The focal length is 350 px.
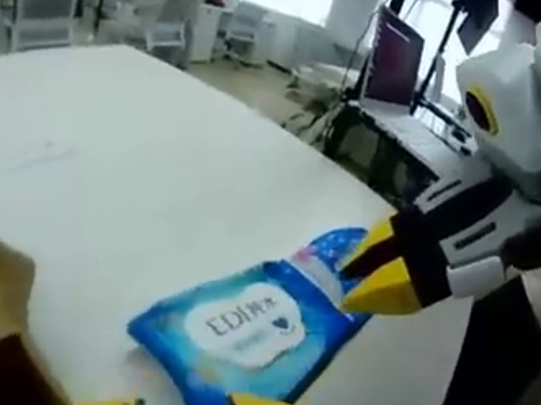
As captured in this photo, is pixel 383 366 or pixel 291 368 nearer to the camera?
pixel 291 368

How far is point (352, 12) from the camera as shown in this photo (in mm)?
4083

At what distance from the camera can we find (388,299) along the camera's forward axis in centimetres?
17.5

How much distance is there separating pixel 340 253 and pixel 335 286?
0.041 m

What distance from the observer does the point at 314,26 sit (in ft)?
14.116

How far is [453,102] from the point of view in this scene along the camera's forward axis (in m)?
3.536

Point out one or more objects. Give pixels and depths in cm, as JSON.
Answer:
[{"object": "white bench", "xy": [76, 165], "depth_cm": 39.9}]

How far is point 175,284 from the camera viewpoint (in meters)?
0.311

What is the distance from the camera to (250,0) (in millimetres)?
4463

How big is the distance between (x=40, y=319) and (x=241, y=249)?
229 mm

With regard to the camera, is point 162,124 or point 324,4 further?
point 324,4

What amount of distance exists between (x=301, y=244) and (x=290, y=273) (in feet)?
0.355

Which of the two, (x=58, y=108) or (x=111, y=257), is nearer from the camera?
(x=111, y=257)

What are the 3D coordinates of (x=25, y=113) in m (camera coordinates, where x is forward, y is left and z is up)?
(0.464, 0.402, 0.168)

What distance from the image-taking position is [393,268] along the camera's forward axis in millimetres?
180

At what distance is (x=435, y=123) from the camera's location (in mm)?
1700

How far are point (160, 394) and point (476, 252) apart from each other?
9.11 inches

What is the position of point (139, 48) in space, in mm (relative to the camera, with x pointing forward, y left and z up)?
(2463, 979, 1289)
